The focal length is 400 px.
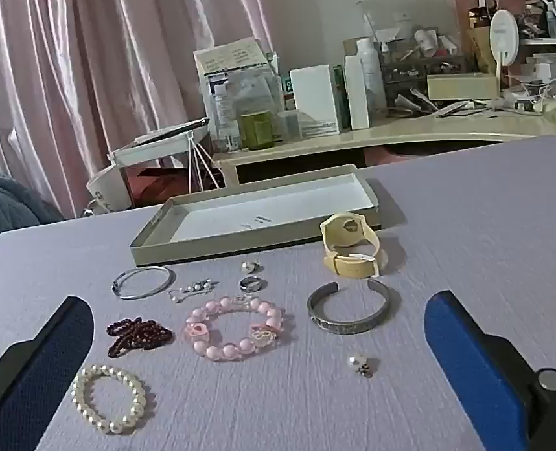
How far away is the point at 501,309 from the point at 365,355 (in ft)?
0.37

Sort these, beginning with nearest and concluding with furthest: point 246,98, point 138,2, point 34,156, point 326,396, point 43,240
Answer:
point 326,396 < point 43,240 < point 246,98 < point 138,2 < point 34,156

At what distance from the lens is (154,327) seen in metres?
0.34

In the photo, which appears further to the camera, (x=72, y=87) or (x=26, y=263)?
(x=72, y=87)

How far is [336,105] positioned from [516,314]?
85.7 cm

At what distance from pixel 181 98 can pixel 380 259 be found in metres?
1.09

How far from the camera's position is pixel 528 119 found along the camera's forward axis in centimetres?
81.7

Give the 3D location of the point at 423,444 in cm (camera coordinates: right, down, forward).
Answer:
(8.0, 12.2, 18.6)

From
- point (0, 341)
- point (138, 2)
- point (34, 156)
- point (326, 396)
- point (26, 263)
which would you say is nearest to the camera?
point (326, 396)

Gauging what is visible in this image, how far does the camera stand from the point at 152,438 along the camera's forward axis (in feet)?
0.73

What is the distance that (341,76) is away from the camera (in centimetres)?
102.6

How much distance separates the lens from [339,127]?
40.85 inches

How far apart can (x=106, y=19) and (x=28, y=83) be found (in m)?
0.38

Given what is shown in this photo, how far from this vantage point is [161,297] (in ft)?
1.29

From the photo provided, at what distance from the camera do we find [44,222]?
1293 millimetres

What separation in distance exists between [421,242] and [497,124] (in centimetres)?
64.0

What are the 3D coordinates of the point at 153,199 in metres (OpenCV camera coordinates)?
(-0.322, -0.064, 1.004)

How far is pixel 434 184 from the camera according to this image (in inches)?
20.98

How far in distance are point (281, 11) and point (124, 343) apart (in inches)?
48.23

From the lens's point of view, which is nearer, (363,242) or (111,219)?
(363,242)

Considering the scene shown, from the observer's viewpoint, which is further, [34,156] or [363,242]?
[34,156]

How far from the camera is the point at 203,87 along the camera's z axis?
1.08 m

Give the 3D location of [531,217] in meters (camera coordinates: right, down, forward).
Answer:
(0.281, -0.002, 0.381)
